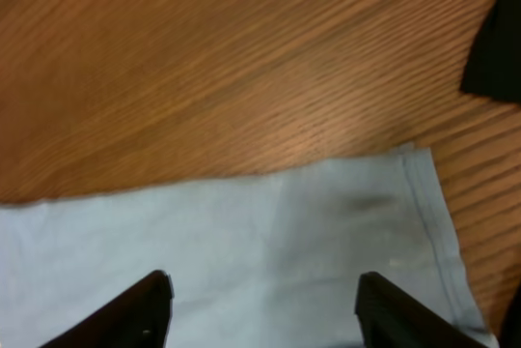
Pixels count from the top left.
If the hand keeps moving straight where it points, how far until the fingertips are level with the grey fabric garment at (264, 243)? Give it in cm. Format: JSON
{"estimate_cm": 10.5}
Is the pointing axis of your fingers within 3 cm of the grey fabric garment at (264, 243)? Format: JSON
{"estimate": false}
